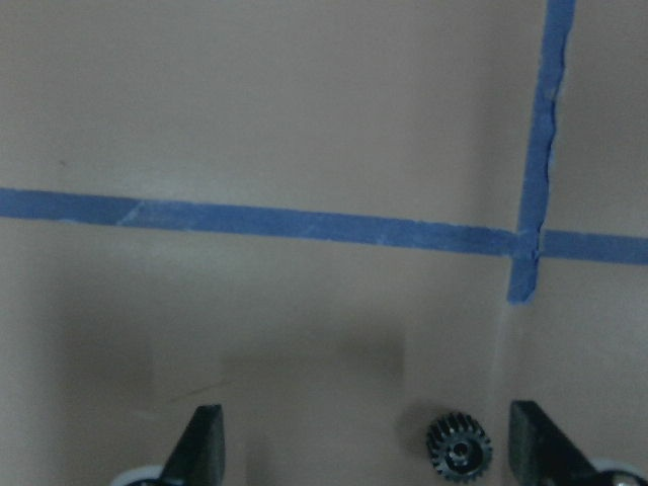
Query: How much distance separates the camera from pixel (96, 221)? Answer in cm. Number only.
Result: 16.3
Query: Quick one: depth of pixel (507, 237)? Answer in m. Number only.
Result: 0.167
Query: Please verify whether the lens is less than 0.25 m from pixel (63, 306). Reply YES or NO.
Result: YES.
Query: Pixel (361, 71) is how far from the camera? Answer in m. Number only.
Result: 0.160
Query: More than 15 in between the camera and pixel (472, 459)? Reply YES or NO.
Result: NO.
